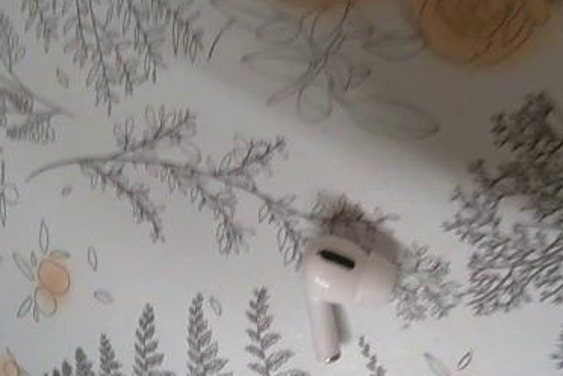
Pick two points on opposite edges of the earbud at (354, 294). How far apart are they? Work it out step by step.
True span ≈ 2.1 cm
Edges: (310, 302), (393, 288)
Apparent span = √((393 − 310)² + (302 − 288)²) = 84 px
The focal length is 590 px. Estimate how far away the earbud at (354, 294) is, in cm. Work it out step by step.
Depth = focal length × true span / apparent span = 590 × 2.1 / 84 = 14.8 cm
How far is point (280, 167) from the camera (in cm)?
15.0
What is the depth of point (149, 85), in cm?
16.3
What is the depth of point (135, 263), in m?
0.175
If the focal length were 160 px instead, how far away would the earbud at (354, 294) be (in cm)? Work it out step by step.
Depth = focal length × true span / apparent span = 160 × 2.1 / 84 = 4.0 cm
